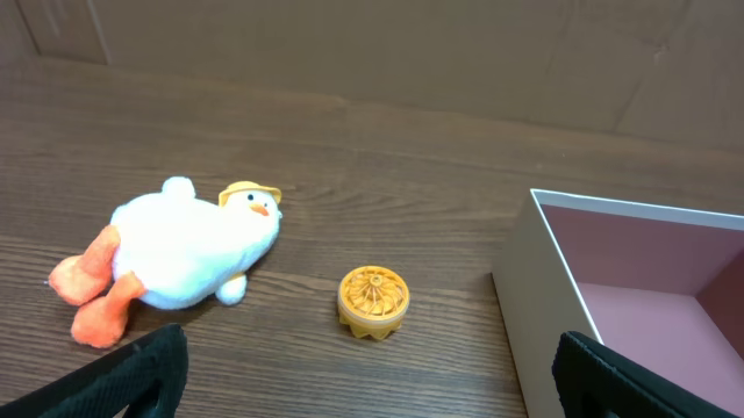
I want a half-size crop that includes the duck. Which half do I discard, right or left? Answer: right
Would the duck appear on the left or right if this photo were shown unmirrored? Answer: left
